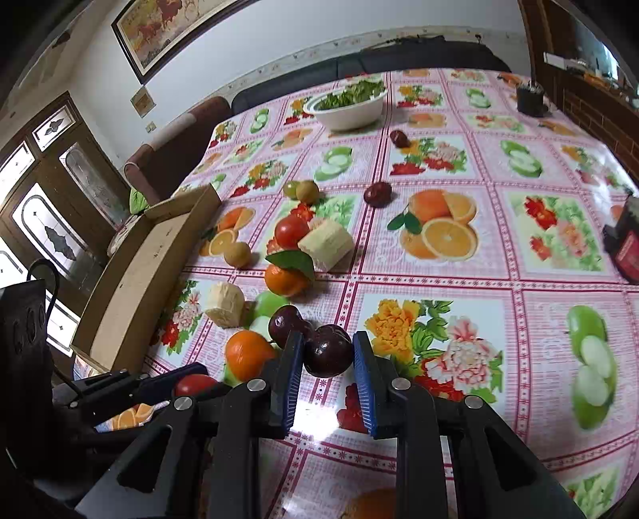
Input: camera to the surface at <387, 385> distance pls
Use centimeters. A rough figure will do. Number only.
Output: 8
Input: please estimate depth for the dark plum at <328, 351>
Use centimeters. A rough figure will do. Number only.
Output: 11
Input: Need to know the nearer one: the bench at <173, 149> or the surface at <185, 294>.
Output: surface at <185, 294>
Input: If I'm looking through this camera, how far away is the surface at <273, 430> (centimeters)? A rough figure will do. Number only.
Output: 6
Input: Tell me the distance from the viewpoint to the surface at <483, 273>. Use centimeters. A rough figure will do. Number only.
Output: 15
Input: Estimate the real-world distance between the bench at <173, 149> and the surface at <276, 339>. Use centimeters. A rough figure will do. Number only.
Output: 158
Input: Given the surface at <477, 103> and the surface at <276, 339>, return the one closer to the camera.
Output: surface at <276, 339>
